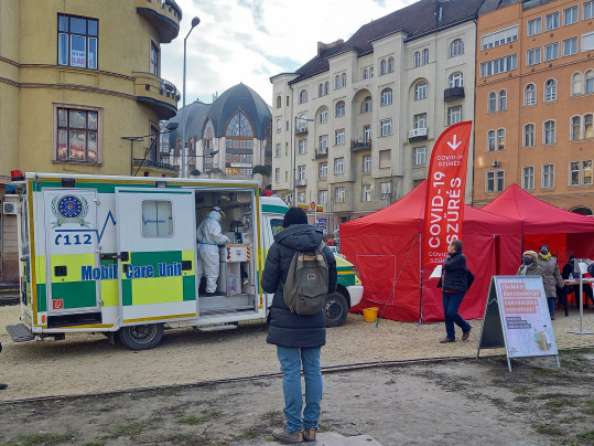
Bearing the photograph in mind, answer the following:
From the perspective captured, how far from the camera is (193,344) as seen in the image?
10549 millimetres

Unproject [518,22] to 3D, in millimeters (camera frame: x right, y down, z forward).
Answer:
(16226, -14645, 44075)

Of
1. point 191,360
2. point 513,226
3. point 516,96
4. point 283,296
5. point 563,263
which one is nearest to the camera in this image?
point 283,296

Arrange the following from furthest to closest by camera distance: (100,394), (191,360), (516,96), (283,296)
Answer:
(516,96) → (191,360) → (100,394) → (283,296)

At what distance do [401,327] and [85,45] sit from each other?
18.8 metres

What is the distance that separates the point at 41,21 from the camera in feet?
78.3

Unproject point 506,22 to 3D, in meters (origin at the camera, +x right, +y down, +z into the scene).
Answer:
(15.63, -14.93, 44.93)

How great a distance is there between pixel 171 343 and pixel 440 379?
5.22 meters

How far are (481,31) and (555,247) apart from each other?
33961mm

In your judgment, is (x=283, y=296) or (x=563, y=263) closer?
(x=283, y=296)

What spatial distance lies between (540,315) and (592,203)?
3560 centimetres

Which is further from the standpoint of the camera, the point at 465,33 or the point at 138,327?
the point at 465,33

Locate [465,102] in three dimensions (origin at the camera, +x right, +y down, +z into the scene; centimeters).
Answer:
(1354, -968, 4825)

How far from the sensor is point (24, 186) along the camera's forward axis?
9198mm

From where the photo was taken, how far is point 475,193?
1864 inches

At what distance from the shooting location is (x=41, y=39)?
23842 millimetres

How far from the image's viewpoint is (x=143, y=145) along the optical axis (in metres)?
27.3

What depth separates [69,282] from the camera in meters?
9.26

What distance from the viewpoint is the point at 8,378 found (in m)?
8.06

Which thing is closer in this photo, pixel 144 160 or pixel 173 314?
pixel 173 314

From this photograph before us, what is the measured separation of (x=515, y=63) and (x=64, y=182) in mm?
41741

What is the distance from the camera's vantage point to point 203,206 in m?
12.2

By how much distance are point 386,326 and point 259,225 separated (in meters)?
3.64
